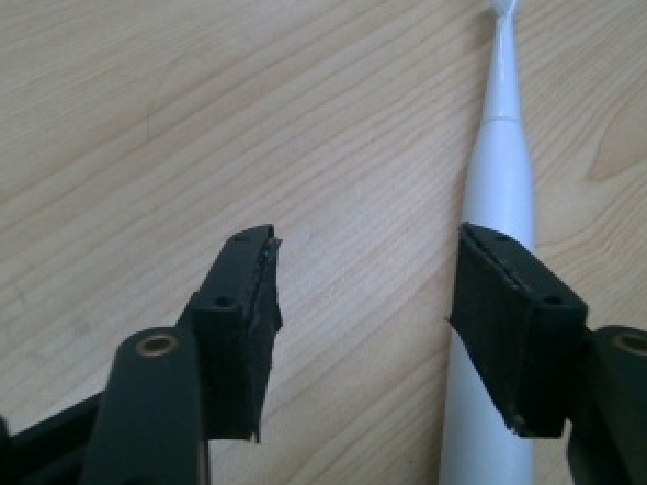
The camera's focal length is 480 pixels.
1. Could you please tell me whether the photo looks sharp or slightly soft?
The photo looks slightly soft, with limited fine detail.
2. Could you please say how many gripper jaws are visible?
There are two gripper jaws visible.
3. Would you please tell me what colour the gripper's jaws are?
Black
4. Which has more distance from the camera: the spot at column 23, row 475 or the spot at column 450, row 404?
spot at column 450, row 404
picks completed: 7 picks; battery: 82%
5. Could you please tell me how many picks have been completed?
7 picks have been completed.
